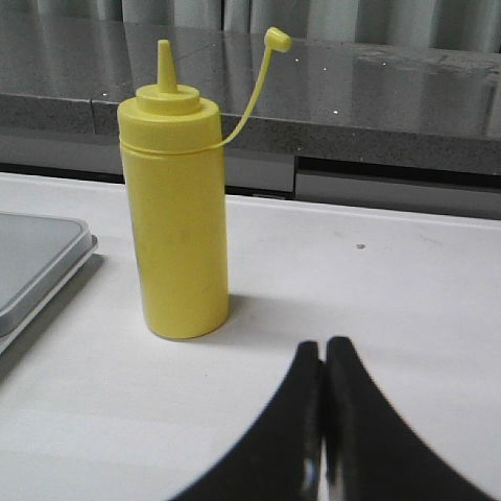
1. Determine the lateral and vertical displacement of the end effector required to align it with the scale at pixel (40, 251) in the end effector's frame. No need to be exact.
22 cm left, 8 cm down
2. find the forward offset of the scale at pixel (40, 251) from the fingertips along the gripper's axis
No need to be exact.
roughly 27 cm
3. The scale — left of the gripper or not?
yep
